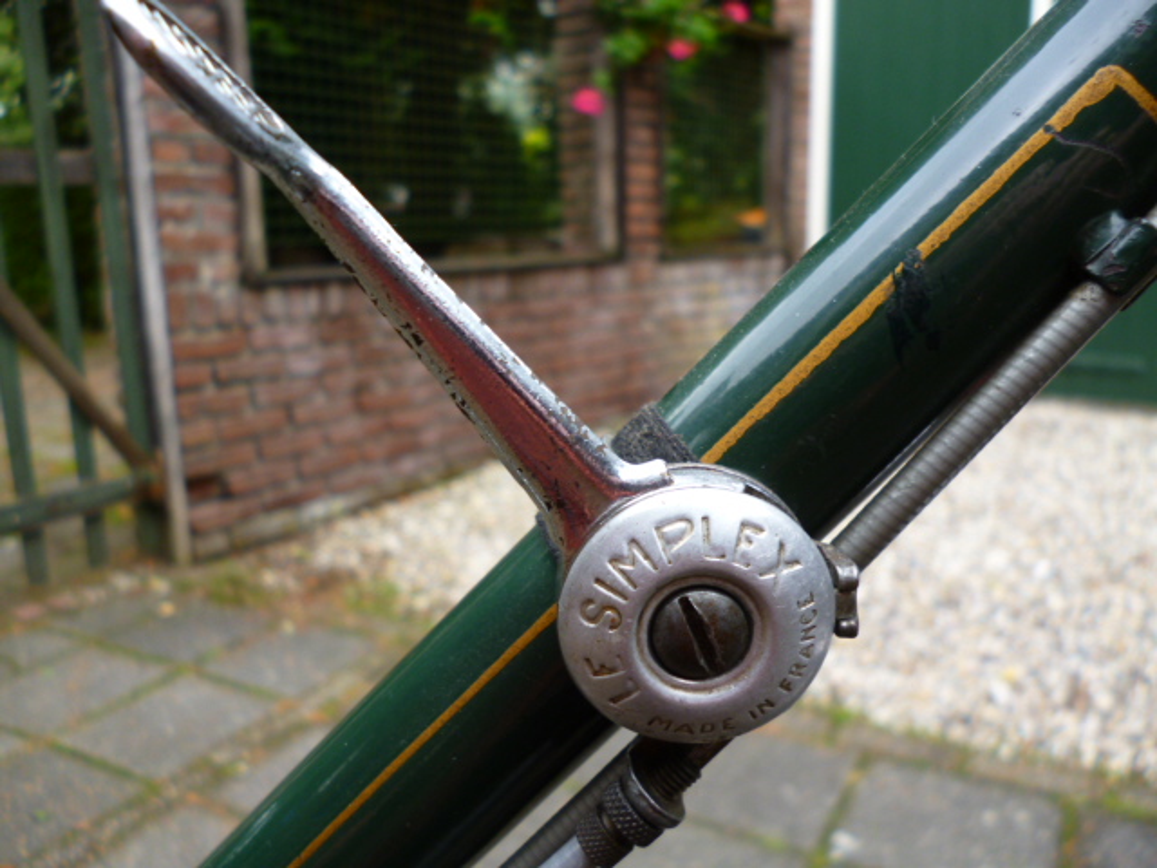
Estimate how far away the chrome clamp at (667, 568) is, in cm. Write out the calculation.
Edges: (558, 607), (836, 607)
True span ≈ 3.3 cm
Span in pixels = 836 − 558 = 278 px
Focal length ≈ 940 px
Depth = focal length × true span ÷ span in pixels = 940 × 3.3 ÷ 278 = 11.2 cm
